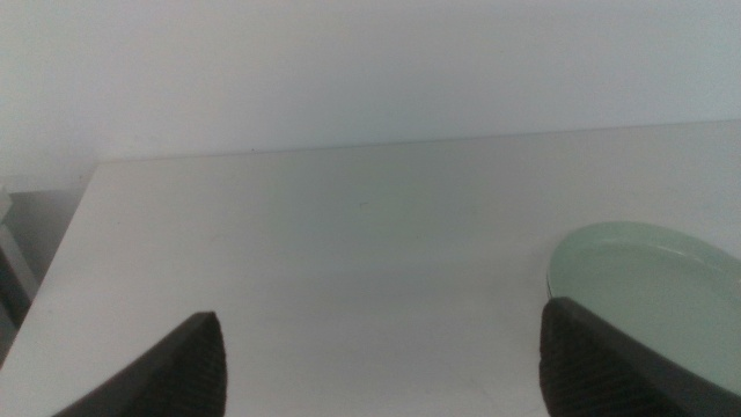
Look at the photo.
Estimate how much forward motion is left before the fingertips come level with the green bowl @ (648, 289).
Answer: About 12.1 in.
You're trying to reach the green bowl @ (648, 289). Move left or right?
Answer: Right.
